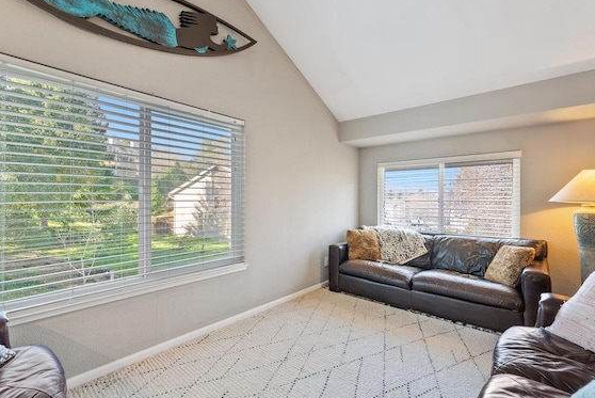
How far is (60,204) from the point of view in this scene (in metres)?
1.95

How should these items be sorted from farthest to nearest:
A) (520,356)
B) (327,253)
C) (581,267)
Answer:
(327,253) → (581,267) → (520,356)

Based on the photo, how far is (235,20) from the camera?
2.98 meters

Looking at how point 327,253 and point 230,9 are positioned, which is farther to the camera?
point 327,253

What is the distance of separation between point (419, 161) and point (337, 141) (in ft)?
4.04

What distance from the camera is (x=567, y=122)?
3.14 meters

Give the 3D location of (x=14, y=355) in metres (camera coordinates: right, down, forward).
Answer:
(-1.35, 0.75, 1.43)

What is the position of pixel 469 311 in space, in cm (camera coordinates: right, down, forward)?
(167, 108, 280)

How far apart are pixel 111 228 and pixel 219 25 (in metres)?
2.10

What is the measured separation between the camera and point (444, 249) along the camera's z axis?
3.59m

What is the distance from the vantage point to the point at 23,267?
184 cm

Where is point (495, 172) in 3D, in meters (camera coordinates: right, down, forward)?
(2.51, -0.34, 3.64)

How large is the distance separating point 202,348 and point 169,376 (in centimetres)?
39

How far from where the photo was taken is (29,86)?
6.07 ft

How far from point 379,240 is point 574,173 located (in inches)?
88.5

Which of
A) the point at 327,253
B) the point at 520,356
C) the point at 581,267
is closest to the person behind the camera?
the point at 520,356

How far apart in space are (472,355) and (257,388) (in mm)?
1692

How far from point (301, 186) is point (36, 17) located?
268 cm

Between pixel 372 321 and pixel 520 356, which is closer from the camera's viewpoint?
pixel 520 356

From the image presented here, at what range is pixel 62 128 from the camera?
196 centimetres

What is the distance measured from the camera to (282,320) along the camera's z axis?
2.98 meters

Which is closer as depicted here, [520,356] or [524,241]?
[520,356]

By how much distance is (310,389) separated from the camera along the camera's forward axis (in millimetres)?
1918
